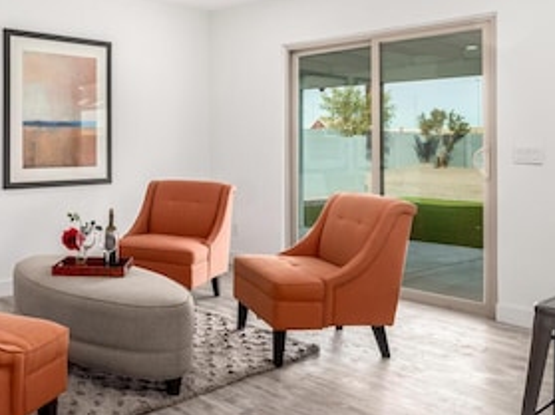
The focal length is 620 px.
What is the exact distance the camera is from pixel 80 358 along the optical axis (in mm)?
3014

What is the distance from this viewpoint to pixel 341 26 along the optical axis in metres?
5.28

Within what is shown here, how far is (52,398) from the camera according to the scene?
236 centimetres

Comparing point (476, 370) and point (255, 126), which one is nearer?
point (476, 370)

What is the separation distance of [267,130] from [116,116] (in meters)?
1.45

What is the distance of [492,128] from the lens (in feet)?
15.3

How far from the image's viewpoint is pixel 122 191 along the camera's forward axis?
5.53m

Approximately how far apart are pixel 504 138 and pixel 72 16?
3508 mm

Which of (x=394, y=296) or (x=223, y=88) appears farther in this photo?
(x=223, y=88)

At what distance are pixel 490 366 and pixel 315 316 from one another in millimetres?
1022

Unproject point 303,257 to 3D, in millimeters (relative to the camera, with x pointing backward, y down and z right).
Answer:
(-4065, 310, 140)

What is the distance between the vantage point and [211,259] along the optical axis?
4601mm

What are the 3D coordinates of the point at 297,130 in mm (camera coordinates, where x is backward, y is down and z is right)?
(-5846, -734, 158)

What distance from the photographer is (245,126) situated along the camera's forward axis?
6091 millimetres

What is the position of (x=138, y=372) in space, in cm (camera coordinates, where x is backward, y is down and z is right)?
(-291, 78, -67)

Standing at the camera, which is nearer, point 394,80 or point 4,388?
point 4,388

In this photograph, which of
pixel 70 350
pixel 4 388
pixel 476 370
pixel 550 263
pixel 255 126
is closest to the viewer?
pixel 4 388

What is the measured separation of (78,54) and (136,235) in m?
1.66

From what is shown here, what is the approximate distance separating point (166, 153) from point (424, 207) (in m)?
2.41

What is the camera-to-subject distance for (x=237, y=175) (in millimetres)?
6175

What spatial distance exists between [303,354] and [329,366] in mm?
184

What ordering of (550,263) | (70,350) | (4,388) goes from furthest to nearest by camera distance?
1. (550,263)
2. (70,350)
3. (4,388)

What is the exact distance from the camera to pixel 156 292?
9.83 ft
